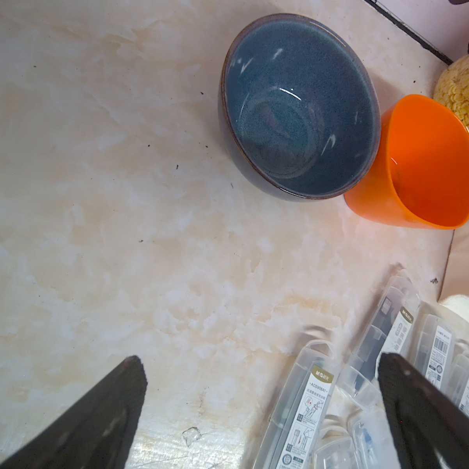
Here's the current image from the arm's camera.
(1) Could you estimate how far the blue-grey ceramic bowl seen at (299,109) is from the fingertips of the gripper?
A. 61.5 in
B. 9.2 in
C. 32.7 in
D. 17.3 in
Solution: B. 9.2 in
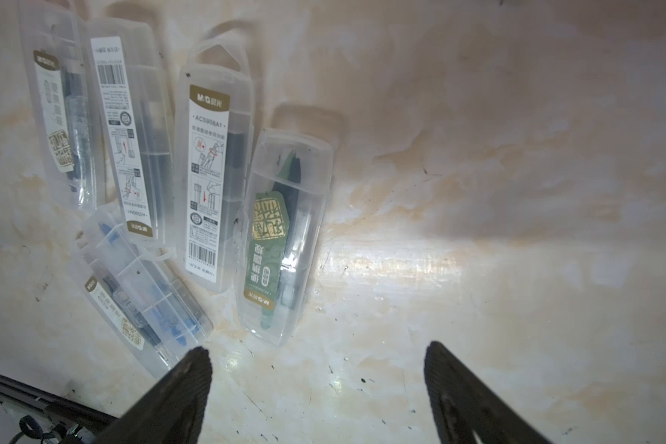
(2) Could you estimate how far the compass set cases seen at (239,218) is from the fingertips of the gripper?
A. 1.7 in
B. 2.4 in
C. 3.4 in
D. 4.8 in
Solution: C. 3.4 in
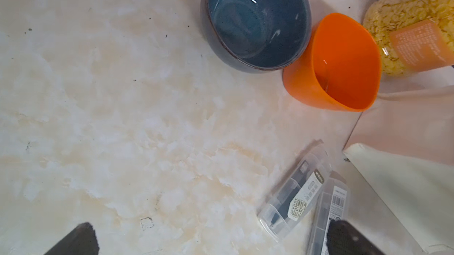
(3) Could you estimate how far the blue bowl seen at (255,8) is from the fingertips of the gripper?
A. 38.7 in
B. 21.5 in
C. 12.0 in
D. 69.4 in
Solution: C. 12.0 in
